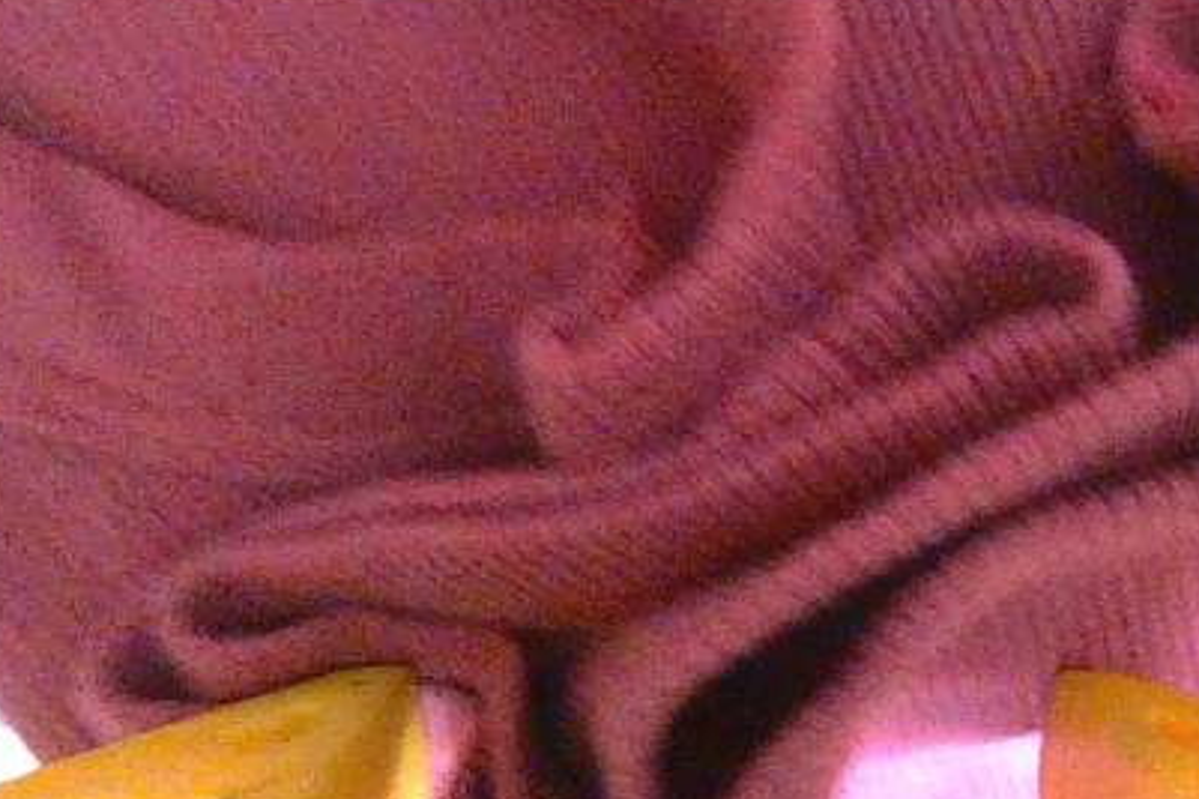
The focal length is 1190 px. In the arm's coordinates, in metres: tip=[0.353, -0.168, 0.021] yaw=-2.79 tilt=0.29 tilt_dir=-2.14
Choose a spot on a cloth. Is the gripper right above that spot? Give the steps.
Cloth: pixel (1161, 291)
Spot straight below the gripper: (732, 728)
Offset right in the picture ≈ 0.036 m
Offset up in the picture ≈ 0.034 m
Picture right, in the arm's axes = (cos(yaw), sin(yaw)) = (cos(-2.79), sin(-2.79)) = (-0.939, -0.344)
Picture up, in the arm's axes = (-sin(yaw), cos(yaw)) = (0.344, -0.939)
Move = offset right × picture right + offset up × picture up = 0.036 × (-0.939, -0.344) + 0.034 × (0.344, -0.939) = (-0.022, -0.044) m
Goal = tip + move = (0.353, -0.168) + (-0.022, -0.044) = (0.331, -0.212) m
Length of the move = √((-0.022)² + (-0.044)²) = 0.049 m
Lined up (within 0.02 m)? 0.049 ≥ 0.02, so no
